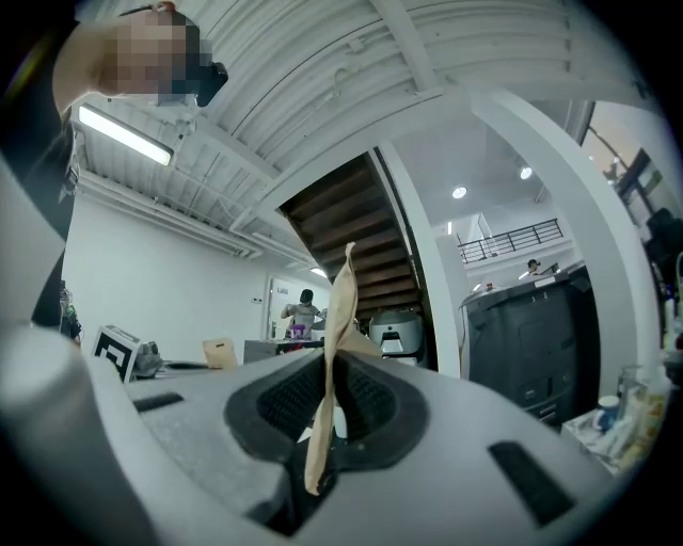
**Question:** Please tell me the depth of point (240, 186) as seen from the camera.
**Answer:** Maybe 168 centimetres.

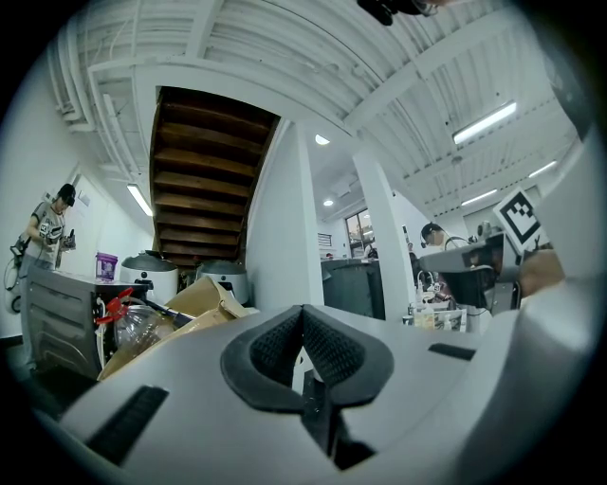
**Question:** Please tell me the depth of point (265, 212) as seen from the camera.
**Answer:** Maybe 167 centimetres.

